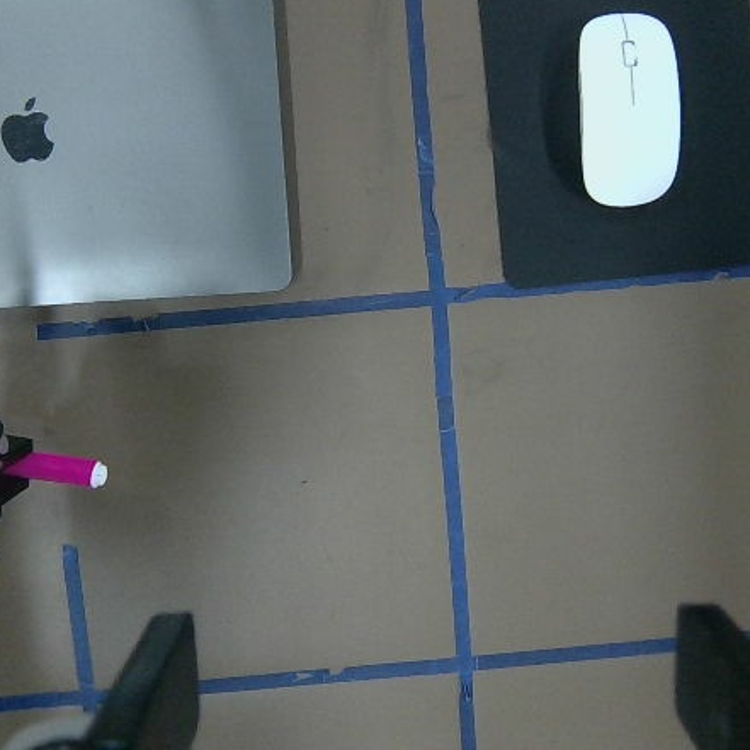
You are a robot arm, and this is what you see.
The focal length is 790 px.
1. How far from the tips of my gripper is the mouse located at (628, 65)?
0.39 m
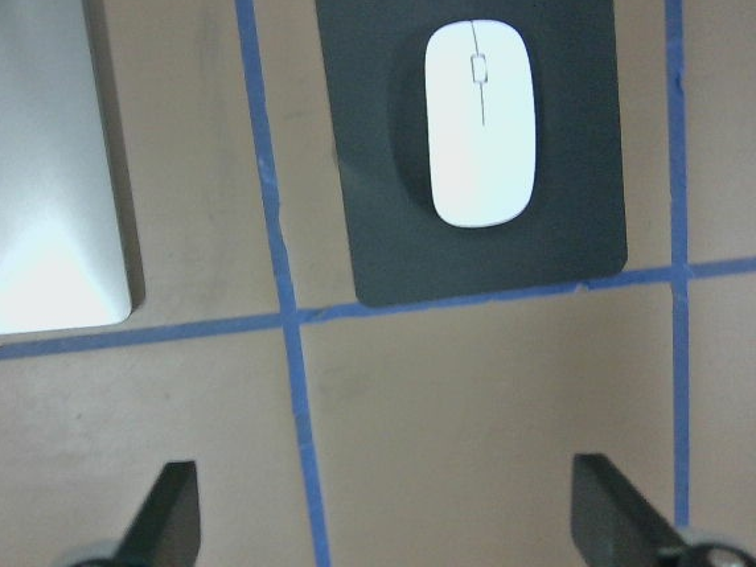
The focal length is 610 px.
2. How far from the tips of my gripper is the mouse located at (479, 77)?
0.23 m
